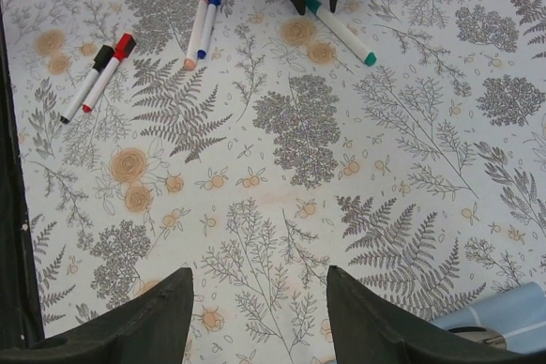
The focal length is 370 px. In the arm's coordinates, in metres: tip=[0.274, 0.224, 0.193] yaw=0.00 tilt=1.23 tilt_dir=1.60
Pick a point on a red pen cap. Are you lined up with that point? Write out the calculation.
Red pen cap: at (124, 49)
Going straight down, the gripper lands at: (281, 324)
Error right in the picture ≈ -0.173 m
Error up in the picture ≈ 0.302 m
Picture right, in the arm's axes = (cos(yaw), sin(yaw)) = (cos(0.00), sin(0.00)) = (1.000, 0.000)
Picture up, in the arm's axes = (-sin(yaw), cos(yaw)) = (0.000, 1.000)
Move = error right · picture right + error up · picture up = -0.173 · (1.000, 0.000) + 0.302 · (0.000, 1.000) = (-0.173, 0.302) m
New position = tip + move = (0.274, 0.224) + (-0.173, 0.302) = (0.101, 0.526) m
Length of the move = √((-0.173)² + 0.302²) = 0.348 m
Lined up (within 0.02 m)? 0.348 ≥ 0.02, so no
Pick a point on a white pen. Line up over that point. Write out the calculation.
White pen: at (105, 53)
Going straight down, the gripper lands at: (281, 324)
Error right in the picture ≈ -0.195 m
Error up in the picture ≈ 0.298 m
Picture right, in the arm's axes = (cos(yaw), sin(yaw)) = (cos(0.00), sin(0.00)) = (1.000, 0.000)
Picture up, in the arm's axes = (-sin(yaw), cos(yaw)) = (0.000, 1.000)
Move = error right · picture right + error up · picture up = -0.195 · (1.000, 0.000) + 0.298 · (0.000, 1.000) = (-0.195, 0.298) m
New position = tip + move = (0.274, 0.224) + (-0.195, 0.298) = (0.079, 0.522) m
Length of the move = √((-0.195)² + 0.298²) = 0.356 m
Lined up to begin with (within 0.02 m)? 0.356 ≥ 0.02, so no
